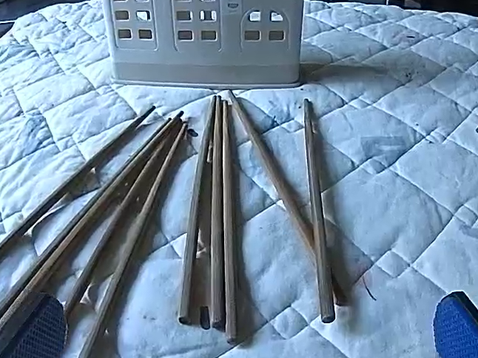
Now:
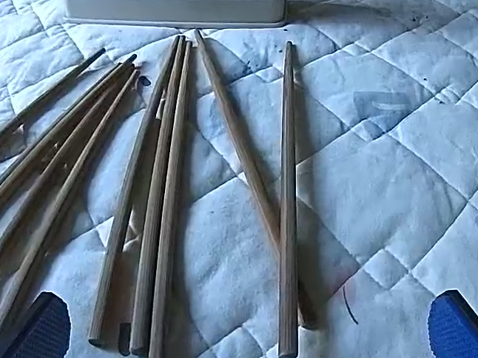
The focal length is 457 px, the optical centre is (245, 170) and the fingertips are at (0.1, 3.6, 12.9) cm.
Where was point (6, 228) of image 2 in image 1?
[97, 245]
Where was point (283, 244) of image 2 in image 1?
[317, 248]
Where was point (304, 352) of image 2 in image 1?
[338, 320]
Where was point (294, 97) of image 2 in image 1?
[314, 143]
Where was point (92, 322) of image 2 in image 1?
[179, 307]
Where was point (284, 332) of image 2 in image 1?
[323, 305]
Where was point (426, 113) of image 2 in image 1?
[418, 151]
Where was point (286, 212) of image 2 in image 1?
[317, 227]
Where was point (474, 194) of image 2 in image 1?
[458, 209]
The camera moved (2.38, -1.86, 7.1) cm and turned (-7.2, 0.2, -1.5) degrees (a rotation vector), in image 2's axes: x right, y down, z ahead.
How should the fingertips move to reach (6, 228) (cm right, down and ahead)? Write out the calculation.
Match in image 1: (97, 245)
Lens distortion: too large to triangulate
Depth by eye ~ 19.5 cm
Right of the camera ~ -11.4 cm
Down from the camera ~ 2.8 cm
Offset = (right, down, depth) - fingertips = (-11.4, 2.8, 19.5) - (0.1, 3.6, 12.9) = (-11.5, -0.8, 6.6) cm
Between the fingers? no
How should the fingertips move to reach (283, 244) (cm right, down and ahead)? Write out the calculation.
Match in image 1: (317, 248)
Lens distortion: small
Without the rotation = (317, 248) rotated by (7.2, -0.2, 1.5) degrees = (313, 192)
Shift in y = 192 - 244 = -52 px
Pixels from centre = 192 - 170 = 22 px
Depth = (focal length * move down - pixels from centre * move ahead) / shift = (457 * (-1.86) - 22 * 7.1) / (-52) = (-850.02 - 156.2) / (-52) = -1006.22 / (-52) = 19.4 cm
Right of the camera = (x - centre x) * depth / focal length = (283 - 245) * 19.4 / 457 = 1.6 cm
Down from the camera = (y - centre y) * depth / focal length = (244 - 170) * 19.4 / 457 = 3.1 cm
Offset = (right, down, depth) - fingertips = (1.6, 3.1, 19.4) - (0.1, 3.6, 12.9) = (1.5, -0.5, 6.5) cm
Between the fingers? no
